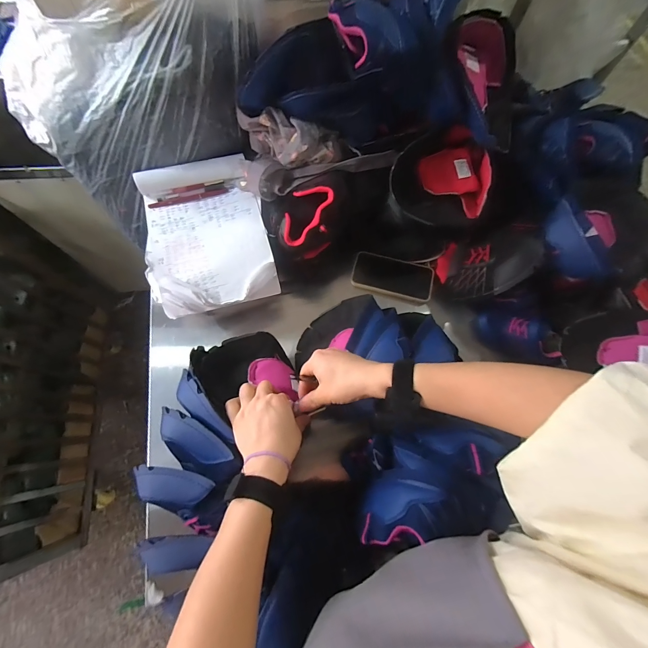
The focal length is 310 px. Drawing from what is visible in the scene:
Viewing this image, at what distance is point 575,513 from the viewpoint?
218 millimetres

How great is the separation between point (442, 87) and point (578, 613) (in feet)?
1.93

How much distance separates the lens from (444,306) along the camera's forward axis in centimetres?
62.1

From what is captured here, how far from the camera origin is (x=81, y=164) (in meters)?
0.53

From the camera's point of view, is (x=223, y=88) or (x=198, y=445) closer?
(x=198, y=445)

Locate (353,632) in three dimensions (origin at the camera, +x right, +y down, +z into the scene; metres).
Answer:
(0.021, 0.219, 0.220)

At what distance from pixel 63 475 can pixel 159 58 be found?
43.37 inches

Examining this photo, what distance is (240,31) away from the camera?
0.44 metres

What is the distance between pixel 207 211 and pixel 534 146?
0.59 meters

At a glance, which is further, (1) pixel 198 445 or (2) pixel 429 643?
(1) pixel 198 445

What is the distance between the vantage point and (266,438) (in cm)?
33.8

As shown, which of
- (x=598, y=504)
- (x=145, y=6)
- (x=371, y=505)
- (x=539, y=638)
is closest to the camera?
(x=539, y=638)

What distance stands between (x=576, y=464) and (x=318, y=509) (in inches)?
11.03

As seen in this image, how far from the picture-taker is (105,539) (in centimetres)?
113.2

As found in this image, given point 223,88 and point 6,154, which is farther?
point 6,154

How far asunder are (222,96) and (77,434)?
1.06m

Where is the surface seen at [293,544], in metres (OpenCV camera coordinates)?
(-0.034, 0.249, 0.351)

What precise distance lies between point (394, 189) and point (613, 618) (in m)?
0.52

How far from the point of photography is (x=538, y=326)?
0.54 meters

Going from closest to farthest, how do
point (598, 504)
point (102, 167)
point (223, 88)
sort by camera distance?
point (598, 504) → point (223, 88) → point (102, 167)

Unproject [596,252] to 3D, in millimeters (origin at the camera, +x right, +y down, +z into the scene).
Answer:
(429, -113, 490)

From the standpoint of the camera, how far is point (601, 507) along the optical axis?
20.4 cm

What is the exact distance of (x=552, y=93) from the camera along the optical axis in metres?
0.66
